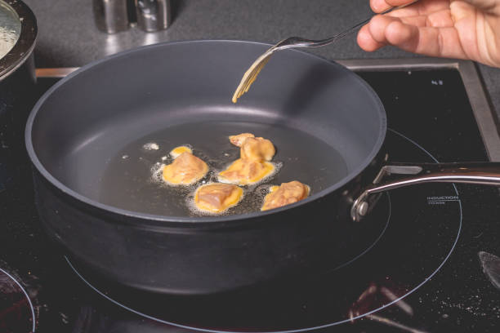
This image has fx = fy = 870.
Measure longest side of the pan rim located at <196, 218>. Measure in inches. The longest measurement of the pan rim located at <196, 218> is around 11.0 inches.
